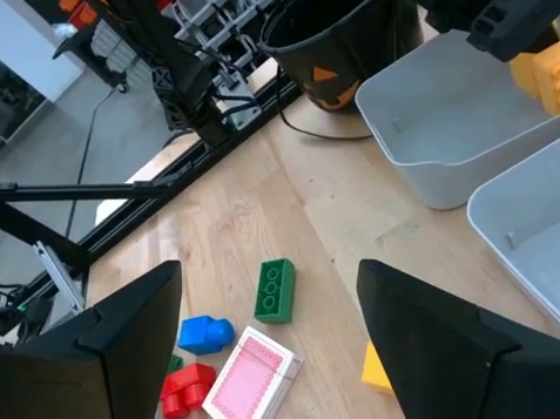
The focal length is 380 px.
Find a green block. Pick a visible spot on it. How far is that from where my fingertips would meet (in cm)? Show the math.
Where the fingertips would meet: pixel (268, 274), depth ~ 10.9 cm
Green block: pixel (272, 312), depth ~ 38.3 cm
Forward = object depth - fingertip depth = 38.3 - 10.9 = 27.4 cm
Right of the fingertips ~ 3.1 cm
Down from the fingertips ~ 8.5 cm
Distance = sqrt(forward**2 + right**2 + down**2) = sqrt(27.4**2 + 3.1**2 + 8.5**2) = 28.9 cm
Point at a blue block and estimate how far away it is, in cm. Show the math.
Position in the image: (208, 332)
Opposite edges: (203, 353), (210, 317)
Size in the image = sqrt((210 - 203)**2 + (353 - 317)**2) = 37 px
Actual size ~ 4.1 cm
Depth = focal length * actual size / size in the image = 380 * 4.1 / 37 = 42.1 cm
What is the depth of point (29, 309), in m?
0.769
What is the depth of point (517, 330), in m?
0.063
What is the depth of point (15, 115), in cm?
523.4
